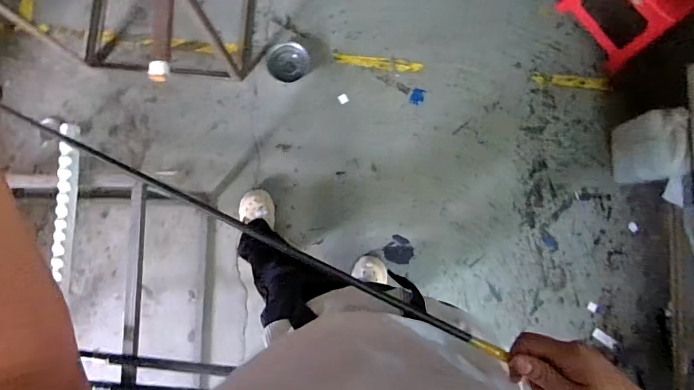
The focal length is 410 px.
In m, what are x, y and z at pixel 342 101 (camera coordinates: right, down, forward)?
(-0.015, -0.312, 1.352)

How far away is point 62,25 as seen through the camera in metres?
1.372

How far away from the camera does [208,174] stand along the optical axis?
1.355 meters

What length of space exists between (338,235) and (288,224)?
0.168m

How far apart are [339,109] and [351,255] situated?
0.483 metres

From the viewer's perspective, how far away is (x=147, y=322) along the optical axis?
129.0 centimetres

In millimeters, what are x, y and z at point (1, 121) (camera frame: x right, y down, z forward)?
(-1064, -225, 1248)

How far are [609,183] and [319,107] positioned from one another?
0.961m

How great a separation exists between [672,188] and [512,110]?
1.613ft

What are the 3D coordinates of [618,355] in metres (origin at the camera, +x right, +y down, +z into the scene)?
(0.846, 0.501, 1.263)

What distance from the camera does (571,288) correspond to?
1.278m

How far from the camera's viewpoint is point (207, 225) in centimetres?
130.3

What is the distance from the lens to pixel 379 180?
1.337 meters

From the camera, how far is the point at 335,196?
134.2 centimetres

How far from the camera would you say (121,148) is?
4.397 feet

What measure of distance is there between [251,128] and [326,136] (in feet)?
0.841

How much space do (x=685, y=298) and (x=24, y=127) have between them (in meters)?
2.040

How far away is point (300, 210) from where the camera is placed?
4.371 ft
